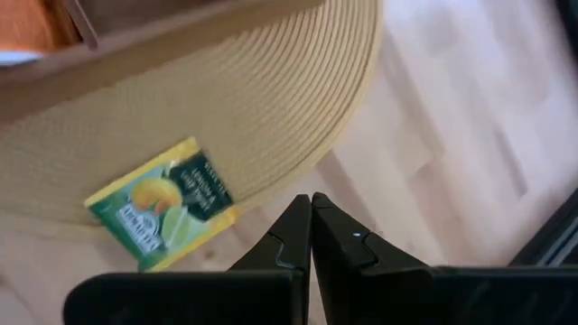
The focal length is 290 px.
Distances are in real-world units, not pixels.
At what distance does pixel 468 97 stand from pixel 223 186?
257mm

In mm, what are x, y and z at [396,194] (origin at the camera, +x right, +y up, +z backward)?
(100, -31, -273)

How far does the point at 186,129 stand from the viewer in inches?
8.19

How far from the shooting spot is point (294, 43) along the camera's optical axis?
0.771 ft

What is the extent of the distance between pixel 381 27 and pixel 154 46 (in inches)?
7.43

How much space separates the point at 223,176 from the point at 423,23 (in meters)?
0.230

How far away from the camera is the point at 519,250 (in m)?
0.328

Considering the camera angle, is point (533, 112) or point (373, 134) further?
point (533, 112)

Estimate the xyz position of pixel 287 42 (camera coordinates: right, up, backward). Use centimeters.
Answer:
(0.0, 9.4, -23.3)

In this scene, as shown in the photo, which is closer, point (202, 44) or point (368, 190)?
point (202, 44)

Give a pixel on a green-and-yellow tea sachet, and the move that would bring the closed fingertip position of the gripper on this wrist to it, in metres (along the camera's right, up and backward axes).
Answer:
(163, 215), offset (-0.096, -0.019, -0.092)

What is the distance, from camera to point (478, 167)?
0.999 feet

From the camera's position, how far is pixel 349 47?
0.251 meters

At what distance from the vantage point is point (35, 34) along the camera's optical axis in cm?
13.8

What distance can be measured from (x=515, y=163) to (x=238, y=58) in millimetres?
316

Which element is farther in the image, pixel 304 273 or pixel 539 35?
pixel 539 35

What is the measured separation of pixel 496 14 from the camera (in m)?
0.304

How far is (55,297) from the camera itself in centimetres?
18.4
